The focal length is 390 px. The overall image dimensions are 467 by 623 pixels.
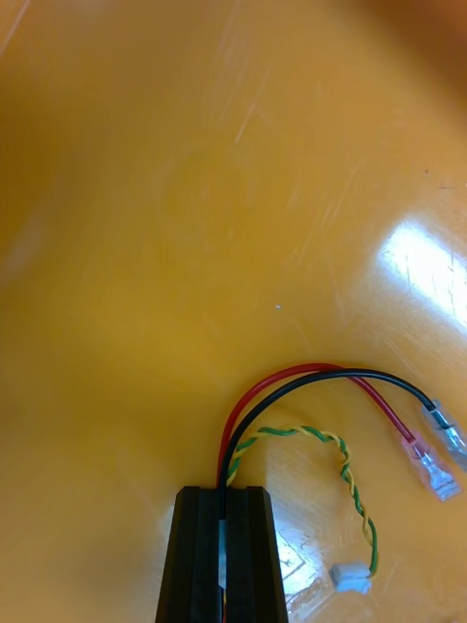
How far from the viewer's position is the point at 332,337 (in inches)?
3.54

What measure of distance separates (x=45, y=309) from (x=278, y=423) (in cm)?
6.1

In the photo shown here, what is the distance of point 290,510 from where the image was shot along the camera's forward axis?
10.3 cm

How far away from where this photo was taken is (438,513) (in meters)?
0.105

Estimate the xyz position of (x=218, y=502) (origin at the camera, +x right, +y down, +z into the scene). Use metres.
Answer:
(-0.002, 0.048, 0.096)

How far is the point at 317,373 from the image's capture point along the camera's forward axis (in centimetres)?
9.2

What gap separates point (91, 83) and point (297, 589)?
0.138 meters

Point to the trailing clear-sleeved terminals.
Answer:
(430, 469)

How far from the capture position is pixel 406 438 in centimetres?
9.8

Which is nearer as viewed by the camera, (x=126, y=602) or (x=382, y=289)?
(x=382, y=289)

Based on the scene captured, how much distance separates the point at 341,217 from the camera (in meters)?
0.083

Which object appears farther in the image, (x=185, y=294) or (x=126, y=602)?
(x=126, y=602)

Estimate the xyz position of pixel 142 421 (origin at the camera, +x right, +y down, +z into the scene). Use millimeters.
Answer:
(-20, 27, 94)

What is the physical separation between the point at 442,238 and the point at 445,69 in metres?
0.034

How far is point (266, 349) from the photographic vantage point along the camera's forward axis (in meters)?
0.090

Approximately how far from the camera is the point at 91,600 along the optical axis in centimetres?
10.8

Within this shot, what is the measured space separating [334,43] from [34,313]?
84mm
